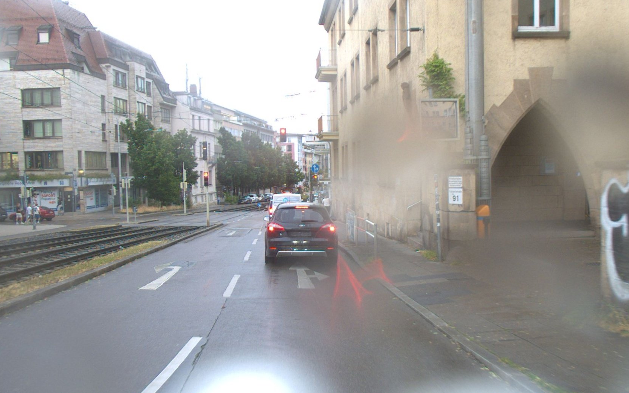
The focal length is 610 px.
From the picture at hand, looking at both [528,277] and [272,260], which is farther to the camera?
[272,260]

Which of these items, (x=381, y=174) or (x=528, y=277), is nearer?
(x=528, y=277)

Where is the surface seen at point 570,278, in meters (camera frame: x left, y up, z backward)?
(-4.71, -1.44, -11.07)

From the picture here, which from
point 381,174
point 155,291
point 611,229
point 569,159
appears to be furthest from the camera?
point 381,174

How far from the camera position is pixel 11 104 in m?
65.5

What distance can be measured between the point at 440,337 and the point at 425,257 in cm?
824

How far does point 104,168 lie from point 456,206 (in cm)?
6442

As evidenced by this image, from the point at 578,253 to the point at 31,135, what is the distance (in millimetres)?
69382

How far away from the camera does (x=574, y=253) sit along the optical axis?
14.3 metres

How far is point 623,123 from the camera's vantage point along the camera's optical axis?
15.9 metres

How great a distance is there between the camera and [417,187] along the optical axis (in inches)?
744

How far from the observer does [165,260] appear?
54.0 ft

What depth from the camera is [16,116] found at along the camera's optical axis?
65.6 meters

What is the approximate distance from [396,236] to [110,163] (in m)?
59.4

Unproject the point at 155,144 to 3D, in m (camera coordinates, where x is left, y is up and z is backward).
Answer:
(18.15, 5.66, -70.15)

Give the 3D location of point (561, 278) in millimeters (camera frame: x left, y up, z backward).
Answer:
(-4582, -1451, -11202)

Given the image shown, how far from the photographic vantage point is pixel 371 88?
24.9m

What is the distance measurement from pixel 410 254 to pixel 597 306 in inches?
339

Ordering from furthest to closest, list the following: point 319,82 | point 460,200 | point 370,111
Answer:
point 319,82 → point 370,111 → point 460,200

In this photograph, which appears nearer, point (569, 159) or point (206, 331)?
point (206, 331)

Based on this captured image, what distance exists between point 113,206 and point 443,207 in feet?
180

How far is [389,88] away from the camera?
2078 centimetres

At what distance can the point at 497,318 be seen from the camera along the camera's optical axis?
25.8 ft
